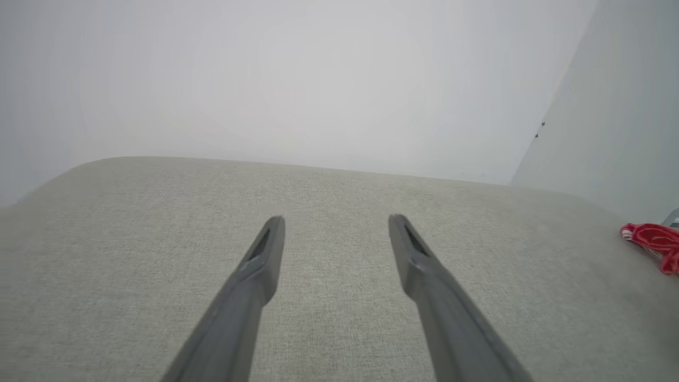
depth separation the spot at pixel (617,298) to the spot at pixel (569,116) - 40cm
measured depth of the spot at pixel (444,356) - 6cm
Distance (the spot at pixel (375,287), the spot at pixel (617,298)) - 30cm
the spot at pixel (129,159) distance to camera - 44cm
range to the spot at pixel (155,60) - 52cm
